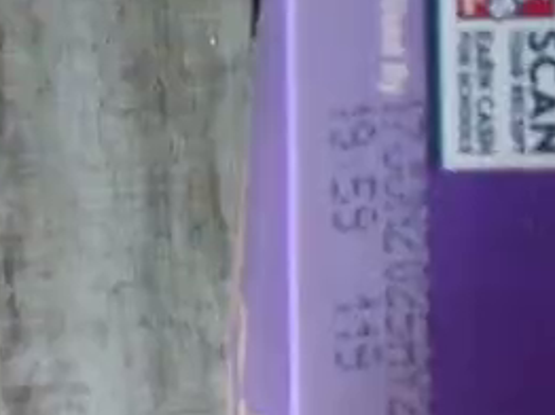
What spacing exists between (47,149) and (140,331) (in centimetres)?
6.3

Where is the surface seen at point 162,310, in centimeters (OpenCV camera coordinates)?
(-3.5, 3.1, 38.8)

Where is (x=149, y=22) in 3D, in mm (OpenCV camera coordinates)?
(-39, -57, 393)

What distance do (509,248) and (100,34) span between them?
29.0 cm

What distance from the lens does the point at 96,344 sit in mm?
385

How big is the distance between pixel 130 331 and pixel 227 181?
55 mm

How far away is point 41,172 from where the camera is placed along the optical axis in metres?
0.39

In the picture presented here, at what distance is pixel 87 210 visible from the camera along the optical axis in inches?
15.26

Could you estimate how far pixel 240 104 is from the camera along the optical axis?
1.291 feet

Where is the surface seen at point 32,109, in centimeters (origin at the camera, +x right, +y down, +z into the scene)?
(-7.5, -3.0, 38.8)

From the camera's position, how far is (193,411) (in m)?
0.39

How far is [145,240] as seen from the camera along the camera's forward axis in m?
0.39

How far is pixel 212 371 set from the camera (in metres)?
0.39

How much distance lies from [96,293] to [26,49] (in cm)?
7.8

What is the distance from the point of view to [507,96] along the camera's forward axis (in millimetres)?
118

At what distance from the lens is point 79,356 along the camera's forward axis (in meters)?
0.38
